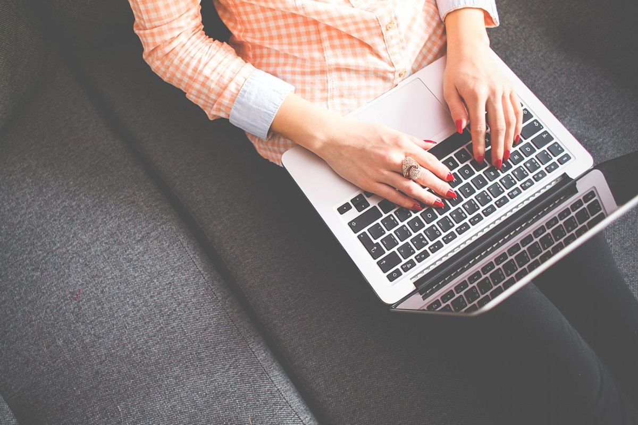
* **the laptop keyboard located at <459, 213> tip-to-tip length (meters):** 0.259
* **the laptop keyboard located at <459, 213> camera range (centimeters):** 69.3
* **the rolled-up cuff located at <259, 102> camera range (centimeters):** 71.6
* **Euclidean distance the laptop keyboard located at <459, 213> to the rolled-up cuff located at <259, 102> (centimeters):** 27.2
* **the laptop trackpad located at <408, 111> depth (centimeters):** 73.3
